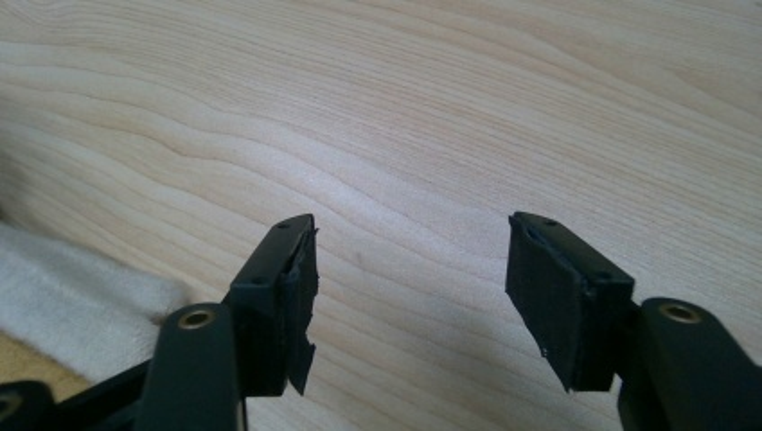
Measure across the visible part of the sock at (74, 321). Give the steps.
Real size ≈ 3.9 cm
Endpoints: (61, 362), (96, 256)
Size in the image = √((96 − 61)² + (362 − 256)²) = 112 px
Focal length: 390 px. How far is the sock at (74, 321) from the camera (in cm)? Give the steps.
Distance from the camera = focal length × real size / size in the image = 390 × 3.9 / 112 = 13.6 cm
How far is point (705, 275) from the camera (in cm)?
13.0
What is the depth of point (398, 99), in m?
0.175
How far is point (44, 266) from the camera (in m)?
0.146
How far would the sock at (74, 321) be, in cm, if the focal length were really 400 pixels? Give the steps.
Distance from the camera = focal length × real size / size in the image = 400 × 3.9 / 112 = 13.9 cm
